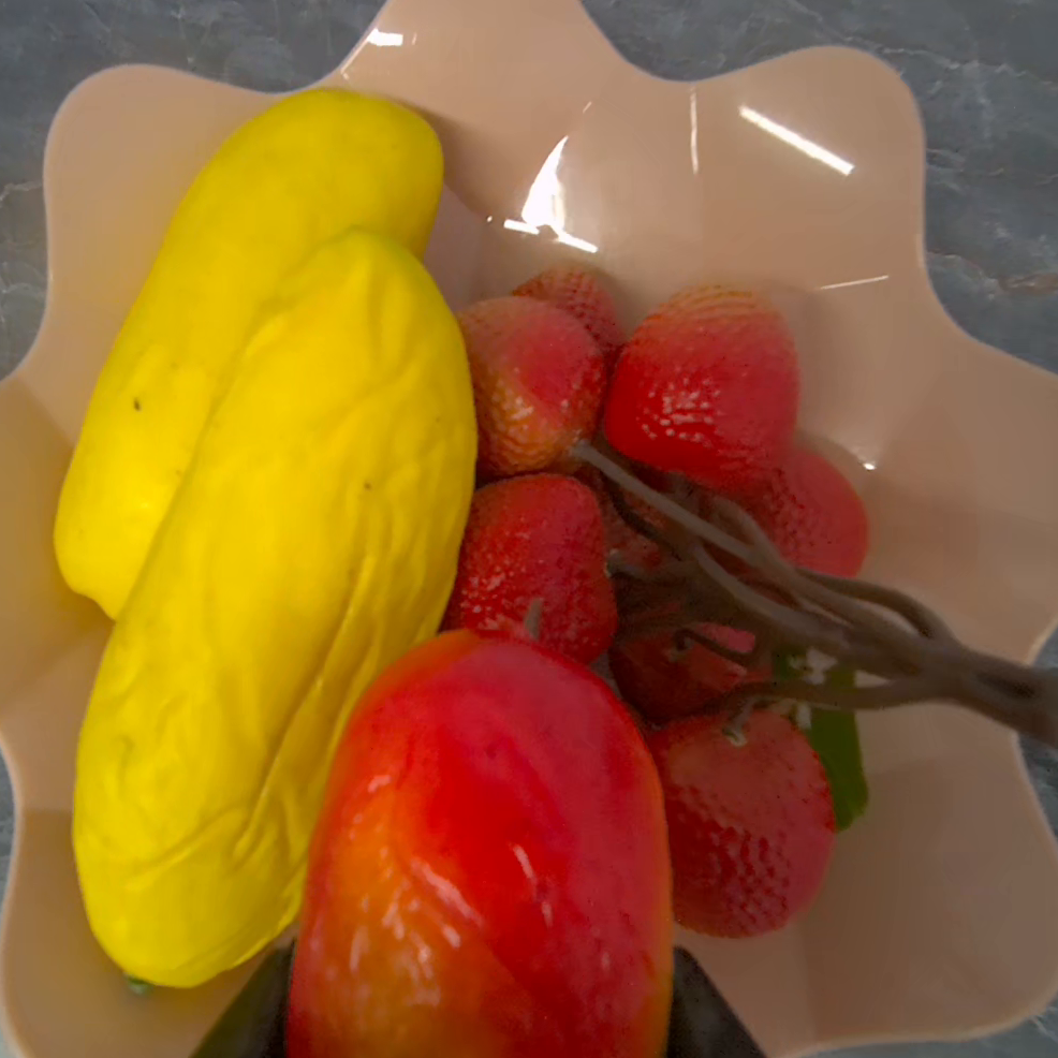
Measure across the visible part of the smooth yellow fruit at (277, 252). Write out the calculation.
True size ≈ 11.0 cm
Opposite edges: (56, 516), (400, 107)
Size in the image = √((400 - 56)² + (516 - 107)²) = 534 px
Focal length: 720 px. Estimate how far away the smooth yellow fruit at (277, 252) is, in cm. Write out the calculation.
Depth = focal length · true size / size in the image = 720 · 11.0 / 534 = 14.8 cm
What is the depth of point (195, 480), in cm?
10.8
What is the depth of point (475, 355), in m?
0.137
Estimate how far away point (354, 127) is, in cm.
15.3
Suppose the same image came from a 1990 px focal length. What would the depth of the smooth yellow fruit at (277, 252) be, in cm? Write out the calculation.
Depth = focal length · true size / size in the image = 1990 · 11.0 / 534 = 41.0 cm
